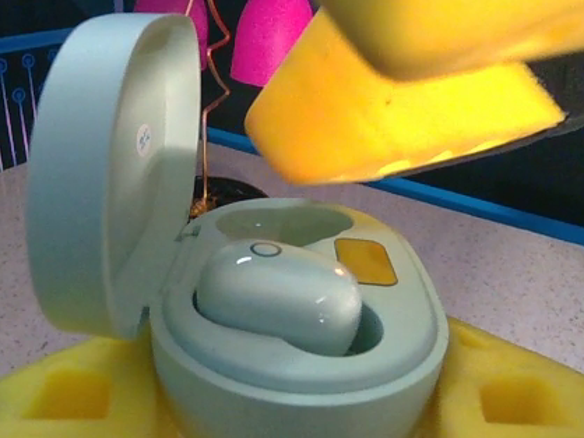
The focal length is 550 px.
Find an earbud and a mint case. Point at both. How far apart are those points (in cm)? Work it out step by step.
Earbud: pixel (277, 295), depth ≈ 6.4 cm
Mint case: pixel (291, 409), depth ≈ 5.6 cm
Gap in the image plane ≈ 1.0 cm
Depth gap = 6.4 - 5.6 = 0.8 cm
Total distance = √(gap in the image plane² + depth gap²) = √(1.0² + 0.8²) = 1.3 cm
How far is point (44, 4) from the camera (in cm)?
65.1
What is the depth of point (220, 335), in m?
0.062
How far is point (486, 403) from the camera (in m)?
0.064
